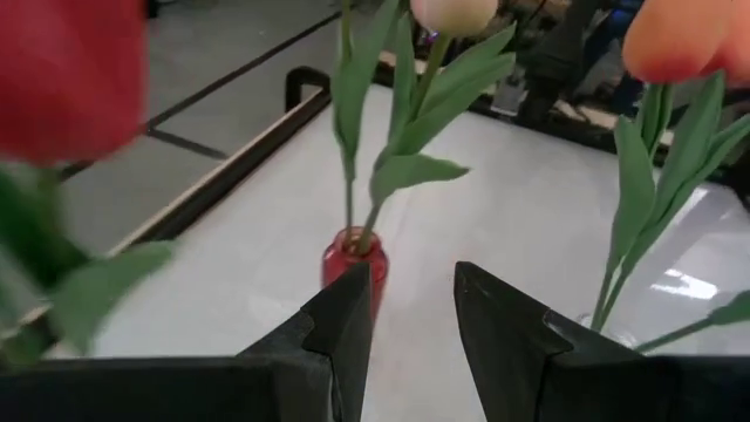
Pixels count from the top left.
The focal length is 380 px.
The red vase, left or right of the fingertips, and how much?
Left 3.8 cm.
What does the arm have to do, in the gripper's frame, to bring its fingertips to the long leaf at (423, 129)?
Right 1.2 cm, up 3.0 cm and forward 10.0 cm.
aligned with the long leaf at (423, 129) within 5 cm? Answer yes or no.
Yes.
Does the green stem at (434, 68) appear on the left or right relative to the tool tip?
Right.
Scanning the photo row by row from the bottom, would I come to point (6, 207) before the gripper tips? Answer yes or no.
No.
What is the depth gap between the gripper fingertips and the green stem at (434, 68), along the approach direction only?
9.1 cm.
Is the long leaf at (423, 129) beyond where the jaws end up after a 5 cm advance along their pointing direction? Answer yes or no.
Yes.
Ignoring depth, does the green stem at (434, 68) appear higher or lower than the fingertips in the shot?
Higher.
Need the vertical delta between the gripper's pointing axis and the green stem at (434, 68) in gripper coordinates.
Up 5.9 cm.
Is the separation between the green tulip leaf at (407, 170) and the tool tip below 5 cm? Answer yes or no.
No.
